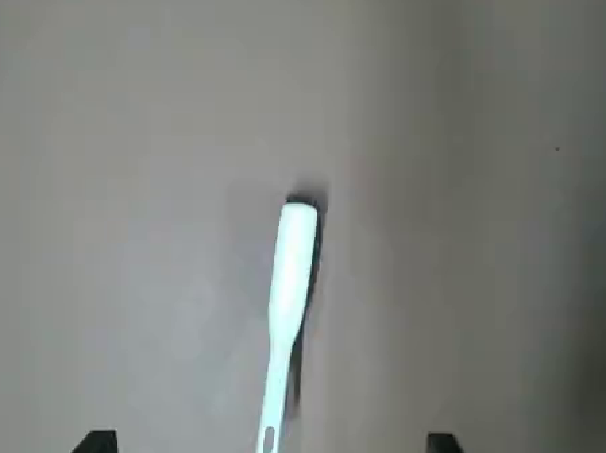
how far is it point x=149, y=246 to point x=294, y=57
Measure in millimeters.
266 millimetres
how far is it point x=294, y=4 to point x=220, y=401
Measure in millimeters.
456 millimetres
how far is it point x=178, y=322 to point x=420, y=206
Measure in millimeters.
308 millimetres
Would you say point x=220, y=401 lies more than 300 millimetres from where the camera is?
yes
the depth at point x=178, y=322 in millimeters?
604 millimetres
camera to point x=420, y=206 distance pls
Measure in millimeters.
592 millimetres
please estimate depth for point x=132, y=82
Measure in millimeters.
592 millimetres
